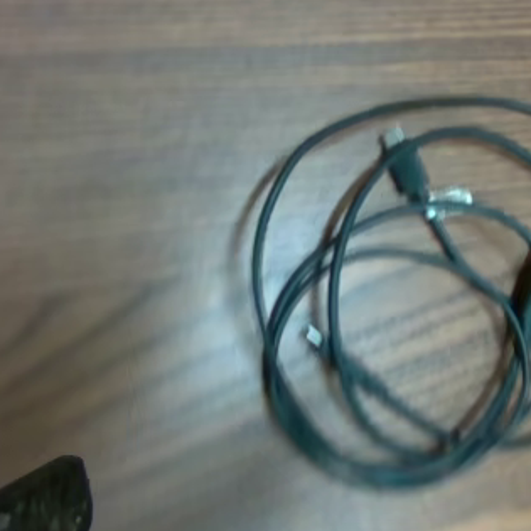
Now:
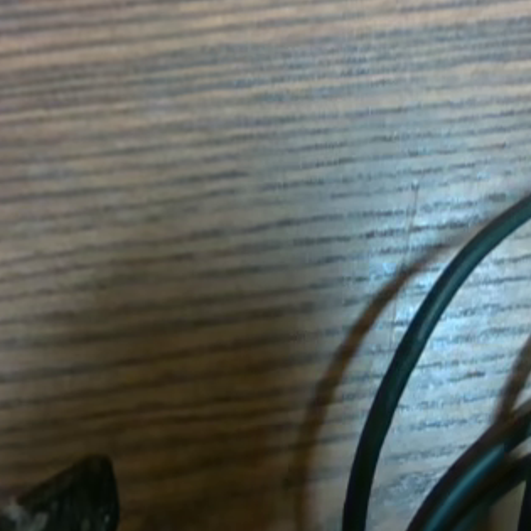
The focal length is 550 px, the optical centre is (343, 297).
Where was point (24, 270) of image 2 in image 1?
[71, 161]
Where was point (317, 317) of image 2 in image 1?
[231, 190]
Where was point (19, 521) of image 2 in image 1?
on the gripper
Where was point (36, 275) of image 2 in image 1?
[78, 164]
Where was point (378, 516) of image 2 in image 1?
[264, 289]
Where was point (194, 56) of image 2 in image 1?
[162, 52]
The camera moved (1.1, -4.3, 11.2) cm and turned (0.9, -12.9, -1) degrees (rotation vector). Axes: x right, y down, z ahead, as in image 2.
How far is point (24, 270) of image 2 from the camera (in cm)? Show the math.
Same point in image 1: (71, 161)
Lens distortion: small
With the camera's turn undone = (71, 161) rotated by (-0.9, 12.9, 1) degrees = (215, 177)
Parallax in x = 215 - 24 = 191 px
Pixels from centre = 215 - 343 = -128 px
Depth = (focal length × move right - pixels from centre × move ahead) / parallax = (550 × 1.1 - (-128) × 11.2) / 191 = (605 - (-1433.6)) / 191 = 2038.6 / 191 = 10.7 cm
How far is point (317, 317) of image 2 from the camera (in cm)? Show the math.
Same point in image 1: (231, 190)
Lens distortion: small
With the camera's turn undone = (231, 190) rotated by (-0.9, 12.9, 1) degrees = (358, 200)
Parallax in y = 200 - 317 = -117 px
Pixels from centre = 200 - 297 = -97 px
Depth = (focal length × move down - pixels from centre × move ahead) / parallax = (550 × (-4.3) - (-97) × 11.2) / (-117) = (-2365 - (-1086.4)) / (-117) = -1278.6 / (-117) = 10.9 cm
